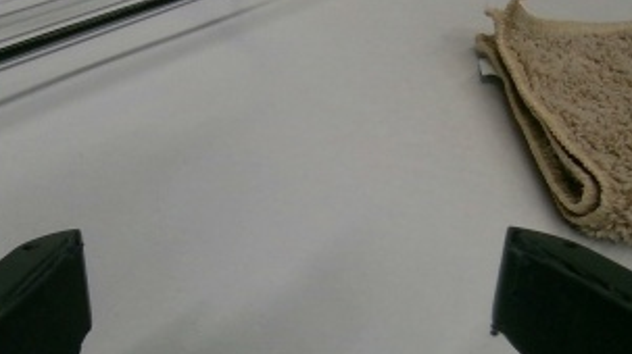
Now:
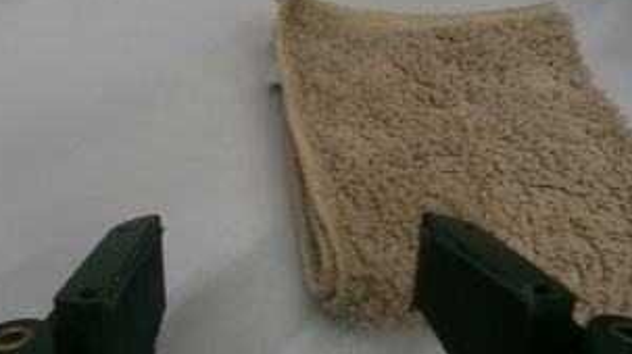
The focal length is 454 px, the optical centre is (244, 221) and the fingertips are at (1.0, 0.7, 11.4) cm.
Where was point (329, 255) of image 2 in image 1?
[588, 178]
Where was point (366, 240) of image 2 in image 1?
[612, 171]
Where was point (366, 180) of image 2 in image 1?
[599, 132]
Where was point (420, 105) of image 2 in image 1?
[619, 86]
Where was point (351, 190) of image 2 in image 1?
[591, 138]
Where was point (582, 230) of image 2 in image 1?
out of view
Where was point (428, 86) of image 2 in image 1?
[621, 73]
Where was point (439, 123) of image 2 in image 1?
out of view
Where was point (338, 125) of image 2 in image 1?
[558, 99]
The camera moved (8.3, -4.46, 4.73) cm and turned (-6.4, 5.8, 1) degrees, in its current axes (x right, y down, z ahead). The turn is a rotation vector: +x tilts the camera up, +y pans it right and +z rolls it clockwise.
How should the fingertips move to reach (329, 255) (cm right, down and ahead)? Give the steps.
Match in image 1: (588, 178)
Lens distortion: small
Corrected for the turn = (588, 178) rotated by (6.4, -5.8, -1) degrees = (524, 125)
Disparity in x = 524 - 329 = 195 px
Pixels from centre = 524 - 244 = 280 px
Depth = (focal length * move right - pixels from centre * move ahead) / disparity = (454 * 8.3 - 280 * 4.73) / 195 = (3768.2 - 1324.4) / 195 = 2443.8 / 195 = 12.5 cm
Right of the camera = (x - centre x) * depth / focal length = (329 - 244) * 12.5 / 454 = 2.3 cm
Down from the camera = (y - centre y) * depth / focal length = (255 - 221) * 12.5 / 454 = 0.9 cm
From the fingertips = (right, down, depth) - fingertips = (2.3, 0.9, 12.5) - (1.0, 0.7, 11.4) = (1.3, 0.2, 1.1) cm
Between the fingers? maybe
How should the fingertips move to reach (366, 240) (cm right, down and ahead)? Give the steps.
Match in image 1: (612, 171)
Lens distortion: small
Corrected for the turn = (612, 171) rotated by (6.4, -5.8, -1) degrees = (546, 119)
Disparity in x = 546 - 366 = 180 px
Pixels from centre = 546 - 244 = 302 px
Depth = (focal length * move right - pixels from centre * move ahead) / disparity = (454 * 8.3 - 302 * 4.73) / 180 = (3768.2 - 1428.46) / 180 = 2339.74 / 180 = 13.0 cm
Right of the camera = (x - centre x) * depth / focal length = (366 - 244) * 13.0 / 454 = 3.5 cm
Down from the camera = (y - centre y) * depth / focal length = (240 - 221) * 13.0 / 454 = 0.5 cm
From the fingertips = (right, down, depth) - fingertips = (3.5, 0.5, 13.0) - (1.0, 0.7, 11.4) = (2.5, -0.2, 1.6) cm
Between the fingers? no
